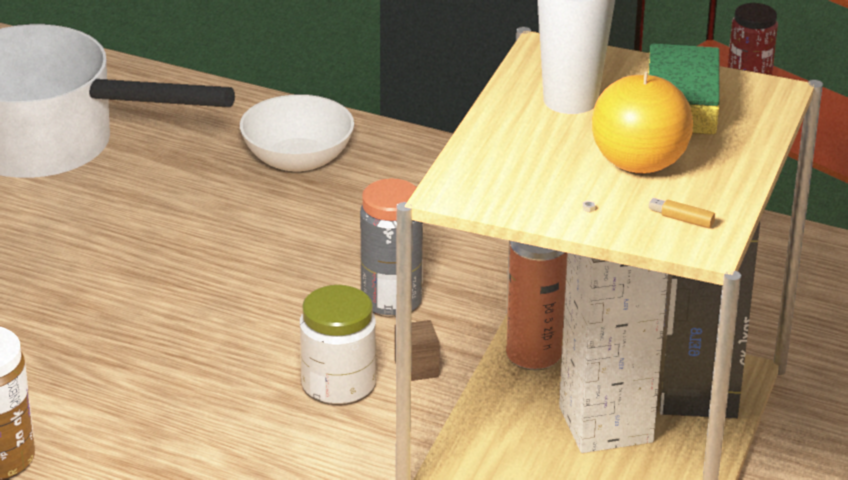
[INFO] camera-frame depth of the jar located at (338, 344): 202 cm
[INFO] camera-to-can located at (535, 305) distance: 204 cm
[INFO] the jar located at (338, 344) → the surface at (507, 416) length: 17 cm
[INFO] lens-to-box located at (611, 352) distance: 193 cm
